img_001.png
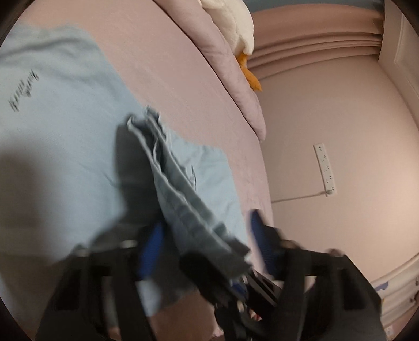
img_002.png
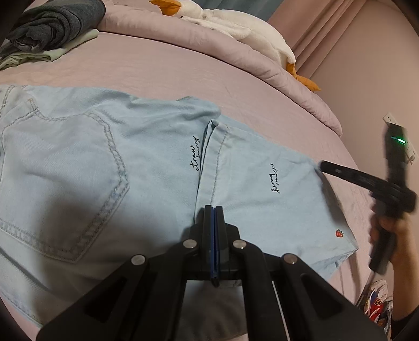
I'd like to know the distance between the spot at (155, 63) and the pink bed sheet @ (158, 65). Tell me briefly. Around 0.6 cm, point to point.
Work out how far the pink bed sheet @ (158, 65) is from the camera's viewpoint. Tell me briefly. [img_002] Approximately 22.5 cm.
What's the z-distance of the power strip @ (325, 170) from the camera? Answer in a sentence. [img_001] The camera is 108.9 cm from the power strip @ (325, 170).
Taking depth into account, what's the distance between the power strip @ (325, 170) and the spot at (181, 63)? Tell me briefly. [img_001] ~130.4 cm
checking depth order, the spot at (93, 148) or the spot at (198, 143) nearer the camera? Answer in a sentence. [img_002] That would be the spot at (93, 148).
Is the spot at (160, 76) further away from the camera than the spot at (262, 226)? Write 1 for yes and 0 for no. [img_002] 1
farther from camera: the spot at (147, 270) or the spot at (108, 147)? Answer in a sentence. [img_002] The spot at (108, 147) sits farther back.
